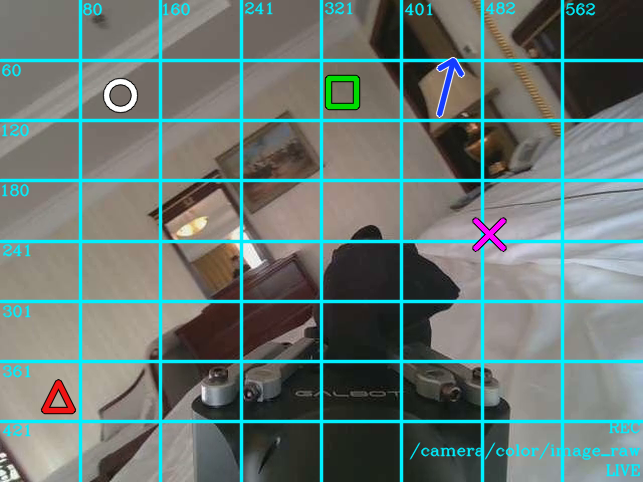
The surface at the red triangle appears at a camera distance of 364 centimeters.
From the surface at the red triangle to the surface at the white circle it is 281 centimeters.
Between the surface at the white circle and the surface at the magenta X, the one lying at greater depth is the surface at the white circle.
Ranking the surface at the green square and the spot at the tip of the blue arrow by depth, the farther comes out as the surface at the green square.
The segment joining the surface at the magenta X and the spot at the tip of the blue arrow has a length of 167 centimeters.
